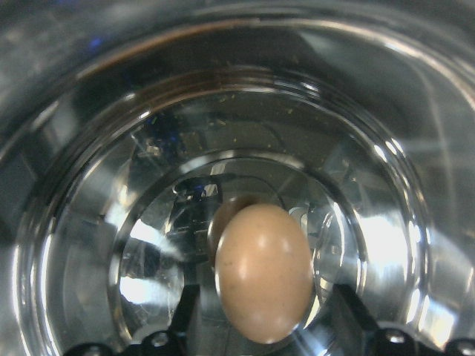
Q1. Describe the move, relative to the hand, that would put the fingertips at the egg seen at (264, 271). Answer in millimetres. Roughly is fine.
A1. Left by 2 mm, then up by 24 mm, then back by 22 mm.

